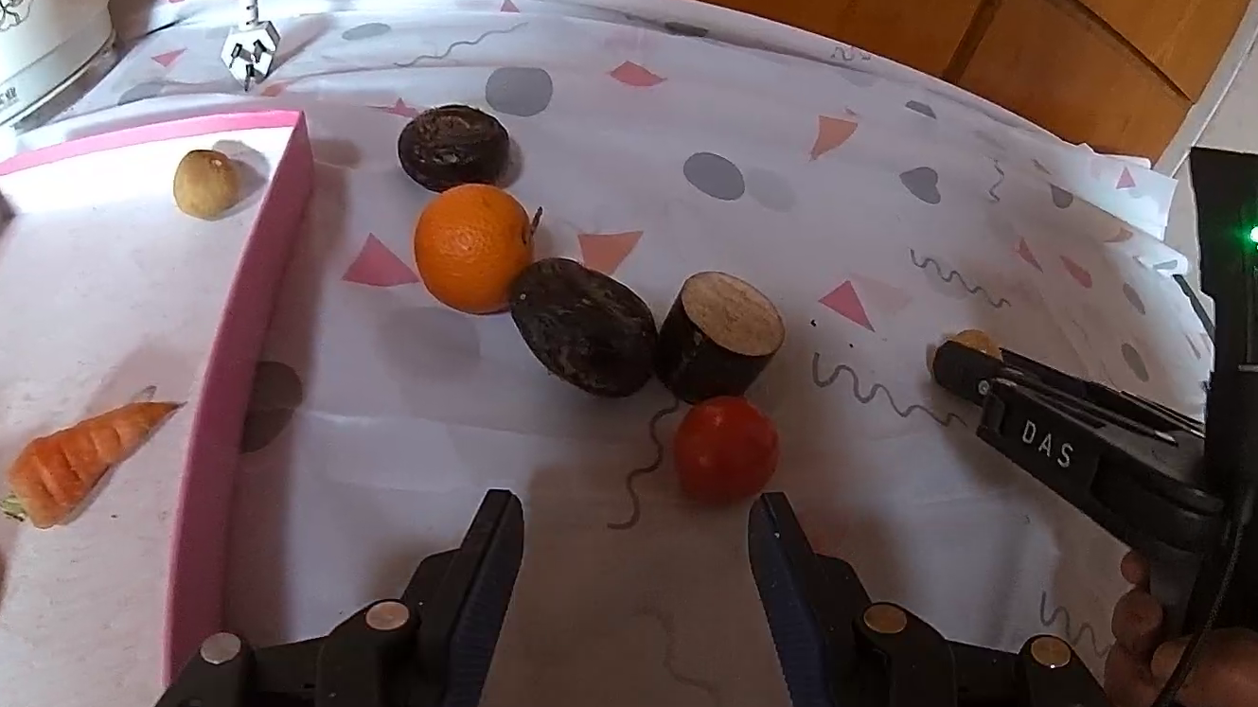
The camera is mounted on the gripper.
Q: With the dark-brown round fruit located at (582, 325) as the fixed target, is the small round tomato-like fruit located at (724, 440) moved down or up in the image?
A: Up.
Q: Does the dark-brown round fruit located at (582, 325) have a width below 0.9 inches?
A: Nope.
Q: Does the dark brown rounded root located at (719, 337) exceed the width that fits between gripper fingers opened to 0.65 inches?
A: Yep.
Q: Toward the dark brown rounded root located at (719, 337), how far does the dark-brown round fruit located at (582, 325) need to go in each camera direction: left/right, up/down, forward/back? [inches]
A: 1.5 inches right, 0.1 inches down, 0.7 inches forward.
